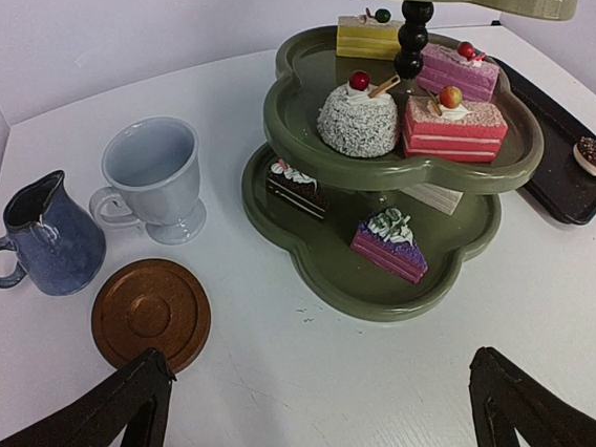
Which direction, right or left from the camera's perspective, does the dark-blue cup near column 56, row 239 travel if someone pushes it directly toward the white cup near column 149, row 161? Format: JSON Answer: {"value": "right"}
In a horizontally flipped copy of this image, which side of the dark-blue cup near column 56, row 239 would the white cup near column 149, row 161 be on, right or left? Format: JSON Answer: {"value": "left"}
